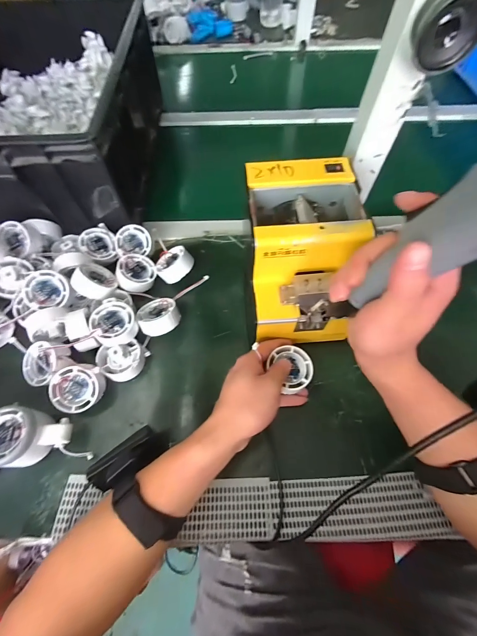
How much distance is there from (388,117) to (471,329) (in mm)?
338

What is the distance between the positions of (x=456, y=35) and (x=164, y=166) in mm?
557

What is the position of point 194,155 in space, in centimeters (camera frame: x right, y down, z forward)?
(-16.3, -60.5, 104.8)

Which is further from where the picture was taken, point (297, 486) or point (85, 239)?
point (85, 239)

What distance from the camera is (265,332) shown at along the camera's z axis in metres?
0.333

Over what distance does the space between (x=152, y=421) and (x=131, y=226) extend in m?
0.286

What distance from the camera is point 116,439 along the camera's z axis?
33.6 cm

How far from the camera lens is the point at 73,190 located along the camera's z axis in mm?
387

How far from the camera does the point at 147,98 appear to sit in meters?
0.557

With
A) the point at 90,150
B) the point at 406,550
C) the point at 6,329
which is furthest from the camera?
the point at 406,550

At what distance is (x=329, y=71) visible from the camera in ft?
2.577

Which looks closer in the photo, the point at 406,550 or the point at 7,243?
the point at 7,243

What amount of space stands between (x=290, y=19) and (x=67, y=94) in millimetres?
705

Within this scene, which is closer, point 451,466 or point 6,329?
point 451,466

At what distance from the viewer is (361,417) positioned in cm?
33.7

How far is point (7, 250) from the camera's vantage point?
0.390m

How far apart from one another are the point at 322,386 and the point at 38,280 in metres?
0.389

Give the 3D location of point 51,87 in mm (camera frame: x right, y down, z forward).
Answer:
(-405, -499, 609)

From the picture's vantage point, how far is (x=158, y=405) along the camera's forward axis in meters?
0.349

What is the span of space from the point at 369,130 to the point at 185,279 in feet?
0.978

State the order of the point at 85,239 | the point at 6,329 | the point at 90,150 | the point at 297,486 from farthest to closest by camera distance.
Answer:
1. the point at 85,239
2. the point at 6,329
3. the point at 90,150
4. the point at 297,486

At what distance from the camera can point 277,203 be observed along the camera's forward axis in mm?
333

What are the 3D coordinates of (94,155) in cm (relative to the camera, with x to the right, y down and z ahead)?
(-17.5, -19.8, 34.2)
